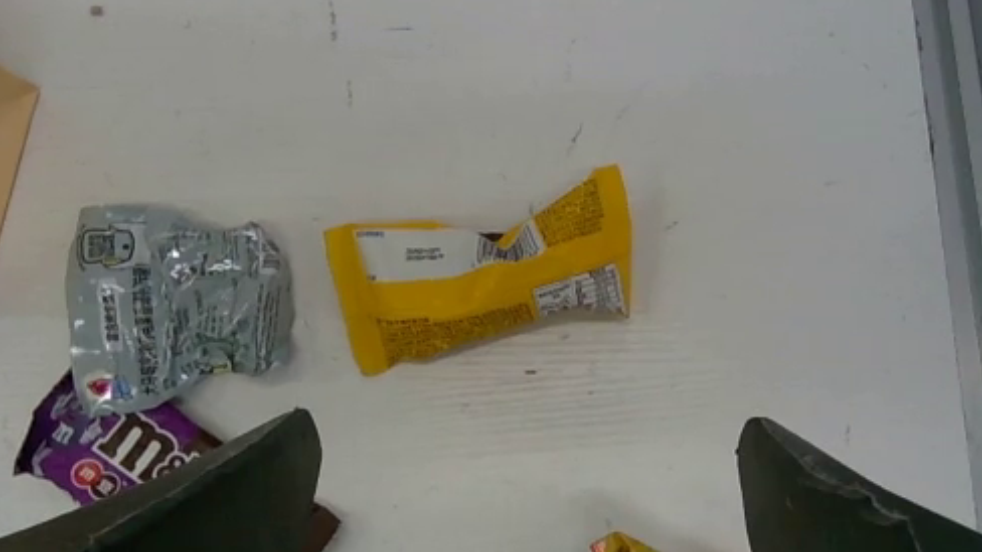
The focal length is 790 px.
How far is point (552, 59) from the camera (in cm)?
36.6
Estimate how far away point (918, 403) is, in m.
0.345
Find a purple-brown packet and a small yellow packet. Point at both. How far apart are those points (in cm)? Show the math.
Purple-brown packet: pixel (105, 456), depth ≈ 32.2 cm
Small yellow packet: pixel (423, 287), depth ≈ 32.6 cm
Gap in the image plane ≈ 14.8 cm
Depth gap = 32.6 − 32.2 = 0.4 cm
Straight-line distance = √(gap in the image plane² + depth gap²) = √(14.8² + 0.4²) = 14.8 cm
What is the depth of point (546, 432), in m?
0.342
